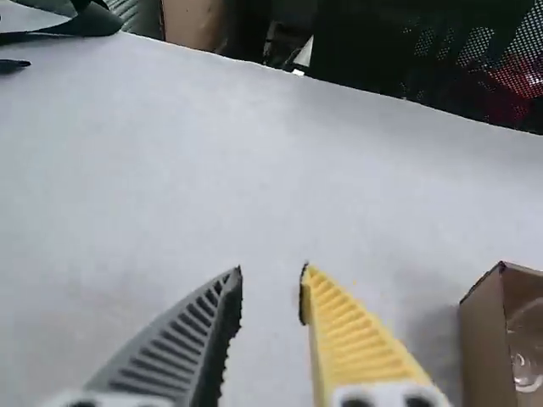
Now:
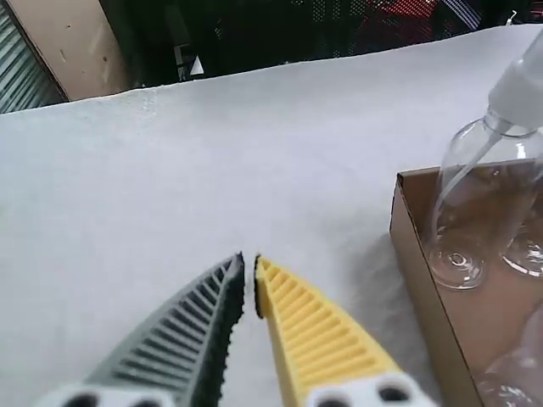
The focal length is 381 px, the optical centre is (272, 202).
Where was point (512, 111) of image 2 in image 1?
out of view
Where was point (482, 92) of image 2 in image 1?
out of view
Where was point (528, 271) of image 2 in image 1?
out of view
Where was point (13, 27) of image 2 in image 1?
out of view
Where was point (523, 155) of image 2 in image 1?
out of view
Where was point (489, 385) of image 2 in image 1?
out of view
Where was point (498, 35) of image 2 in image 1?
out of view
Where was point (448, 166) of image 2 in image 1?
out of view
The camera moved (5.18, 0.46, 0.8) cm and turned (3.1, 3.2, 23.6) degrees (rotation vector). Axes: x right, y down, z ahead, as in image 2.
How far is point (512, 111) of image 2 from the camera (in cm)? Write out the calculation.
In image 1: out of view, so can't triangulate
Depth by eye ~ 14.5 cm
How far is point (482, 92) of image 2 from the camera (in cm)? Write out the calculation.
In image 1: out of view, so can't triangulate
Depth by eye ~ 36.1 cm
